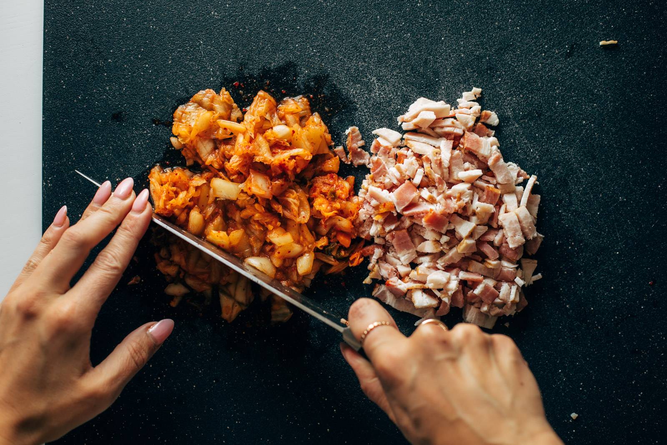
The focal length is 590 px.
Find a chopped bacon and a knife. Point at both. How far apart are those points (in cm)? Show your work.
Chopped bacon: at (448, 214), depth ≈ 36.4 cm
Knife: at (258, 278), depth ≈ 34.7 cm
Difference in the image plane ≈ 12.2 cm
Depth difference = 36.4 − 34.7 = 1.7 cm
Total distance = √(difference in the image plane² + depth difference²) = √(12.2² + 1.7²) = 12.3 cm
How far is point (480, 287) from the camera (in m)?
0.369
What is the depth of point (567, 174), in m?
0.386
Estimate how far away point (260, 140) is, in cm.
36.5
